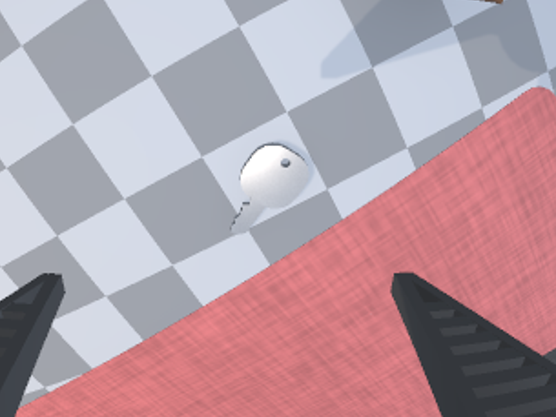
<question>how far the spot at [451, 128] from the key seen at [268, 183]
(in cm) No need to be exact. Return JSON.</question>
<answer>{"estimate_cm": 8}</answer>
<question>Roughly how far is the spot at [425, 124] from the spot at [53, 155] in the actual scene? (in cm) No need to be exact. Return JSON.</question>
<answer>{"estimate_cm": 16}</answer>
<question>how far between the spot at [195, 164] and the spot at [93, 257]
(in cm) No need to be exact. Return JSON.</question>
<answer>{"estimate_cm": 7}</answer>
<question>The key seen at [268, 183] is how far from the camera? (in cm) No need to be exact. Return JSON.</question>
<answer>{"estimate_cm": 20}</answer>
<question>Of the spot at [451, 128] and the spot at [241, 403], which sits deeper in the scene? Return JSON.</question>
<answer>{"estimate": "spot at [241, 403]"}</answer>
